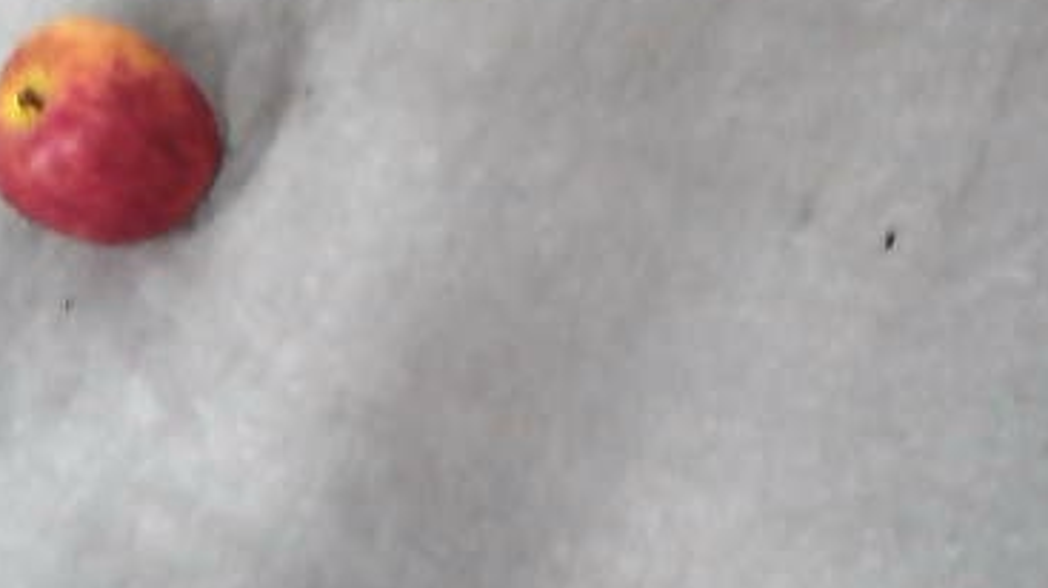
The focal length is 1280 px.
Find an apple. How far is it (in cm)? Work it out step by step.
Location: (98, 141)
Edge pixels: (38, 222), (161, 50)
Span in pixels = √((161 - 38)² + (222 - 50)²) = 211 px
Real span ≈ 7.0 cm
Distance = focal length · real span / span in pixels = 1280 · 7.0 / 211 = 42.5 cm
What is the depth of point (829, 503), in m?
0.32
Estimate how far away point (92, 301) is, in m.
0.47
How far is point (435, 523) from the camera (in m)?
0.38
